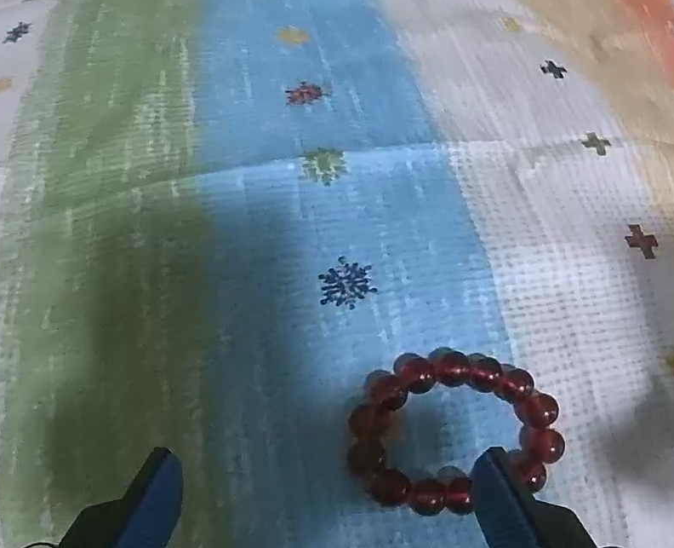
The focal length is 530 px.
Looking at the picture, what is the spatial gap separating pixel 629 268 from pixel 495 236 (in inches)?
2.60

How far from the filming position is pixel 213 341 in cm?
19.0

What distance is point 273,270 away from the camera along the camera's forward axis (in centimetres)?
20.7

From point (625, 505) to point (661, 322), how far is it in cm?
8.4

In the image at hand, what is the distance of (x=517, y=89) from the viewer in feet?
0.870

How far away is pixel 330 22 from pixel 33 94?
0.592 feet

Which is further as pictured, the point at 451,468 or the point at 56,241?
the point at 56,241

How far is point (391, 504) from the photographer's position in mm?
164

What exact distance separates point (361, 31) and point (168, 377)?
0.222m

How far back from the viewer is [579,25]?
12.36 inches

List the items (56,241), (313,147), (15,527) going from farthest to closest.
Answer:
1. (313,147)
2. (56,241)
3. (15,527)

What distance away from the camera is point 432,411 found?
0.181 m

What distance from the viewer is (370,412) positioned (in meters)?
0.179

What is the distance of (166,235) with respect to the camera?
8.37 inches

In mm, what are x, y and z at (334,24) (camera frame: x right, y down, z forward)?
(-1, -151, 290)

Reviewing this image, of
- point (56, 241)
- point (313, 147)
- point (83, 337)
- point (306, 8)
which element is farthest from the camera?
point (306, 8)

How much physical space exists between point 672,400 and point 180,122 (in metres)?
0.261

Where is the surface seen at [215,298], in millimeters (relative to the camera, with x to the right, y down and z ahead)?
(-47, 9, 200)

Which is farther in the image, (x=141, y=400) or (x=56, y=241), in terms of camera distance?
(x=56, y=241)

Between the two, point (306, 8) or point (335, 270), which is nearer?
point (335, 270)

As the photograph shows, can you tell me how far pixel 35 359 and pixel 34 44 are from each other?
0.748ft

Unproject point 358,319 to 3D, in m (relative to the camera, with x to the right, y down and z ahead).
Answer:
(0.008, 0.017, 0.197)

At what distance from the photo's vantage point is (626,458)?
0.172m
